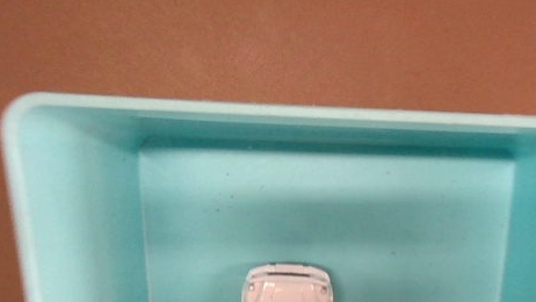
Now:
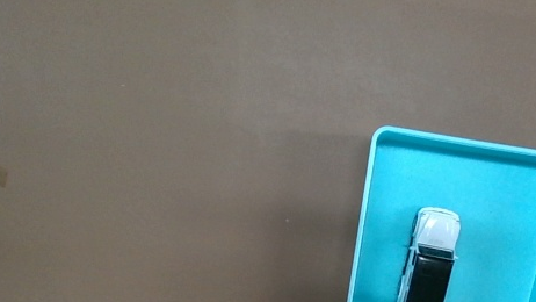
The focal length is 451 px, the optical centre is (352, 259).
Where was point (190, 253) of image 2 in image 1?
out of view
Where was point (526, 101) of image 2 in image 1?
[426, 28]
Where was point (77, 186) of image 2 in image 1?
out of view
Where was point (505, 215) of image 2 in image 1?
[421, 256]
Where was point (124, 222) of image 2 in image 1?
out of view
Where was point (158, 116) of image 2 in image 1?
out of view
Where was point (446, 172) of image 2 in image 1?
[290, 189]
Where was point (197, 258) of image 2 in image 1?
out of view
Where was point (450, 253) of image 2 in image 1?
out of view
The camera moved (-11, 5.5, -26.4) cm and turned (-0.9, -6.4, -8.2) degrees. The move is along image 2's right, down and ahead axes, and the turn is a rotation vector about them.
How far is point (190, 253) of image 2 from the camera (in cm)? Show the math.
In image 1: out of view, so can't triangulate
Depth by eye ~ 55.3 cm
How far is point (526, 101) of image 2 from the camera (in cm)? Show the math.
In image 1: (426, 28)
Lens distortion: small
Corrected for the turn = (426, 28) rotated by (0.9, 6.4, 8.2) degrees = (514, 29)
Parallax in y = 29 - 101 = -72 px
Pixels from centre = 29 - 259 = -230 px
Depth = (focal length * move down - pixels from centre * move ahead) / parallax = (451 * 5.5 - (-230) * (-26.4)) / (-72) = (2480.5 - 6072) / (-72) = -3591.5 / (-72) = 49.9 cm
